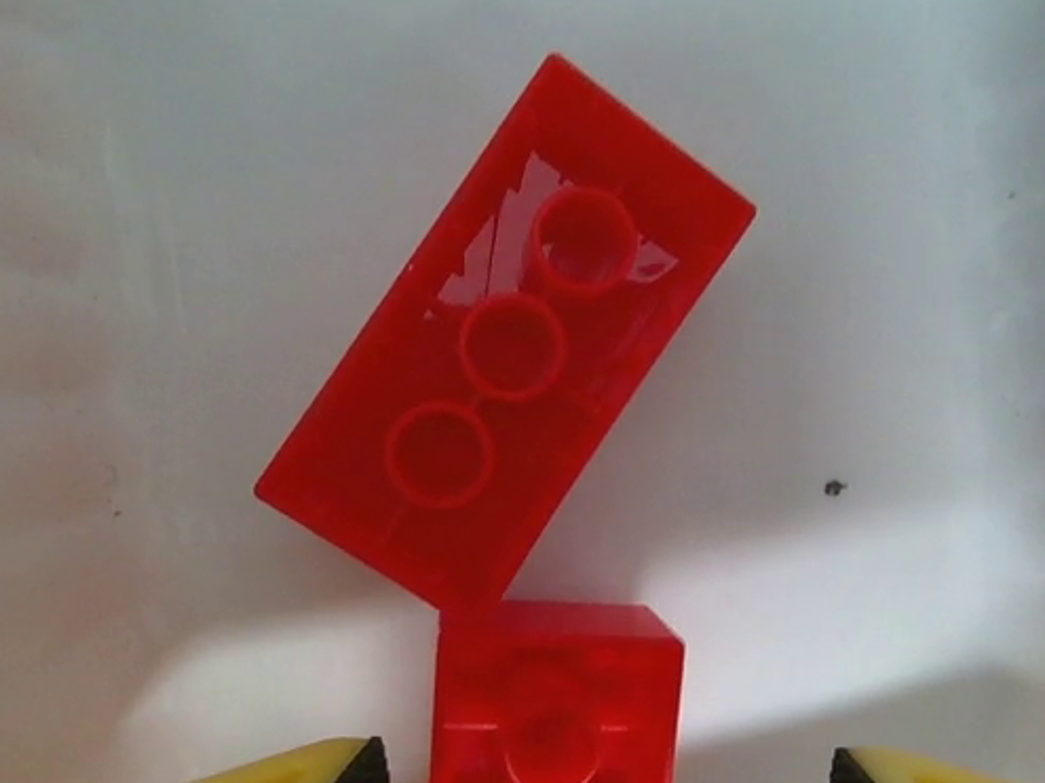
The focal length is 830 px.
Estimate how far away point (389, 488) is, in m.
0.099
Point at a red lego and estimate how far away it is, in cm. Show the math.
Position in the image: (566, 262)
Endpoints: (365, 560), (652, 130)
Size in pixels = √((652 − 365)² + (560 − 130)²) = 517 px
True size ≈ 6.2 cm
Distance = focal length × true size / size in pixels = 830 × 6.2 / 517 = 10.0 cm
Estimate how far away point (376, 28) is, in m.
0.115
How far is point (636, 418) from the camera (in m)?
0.126
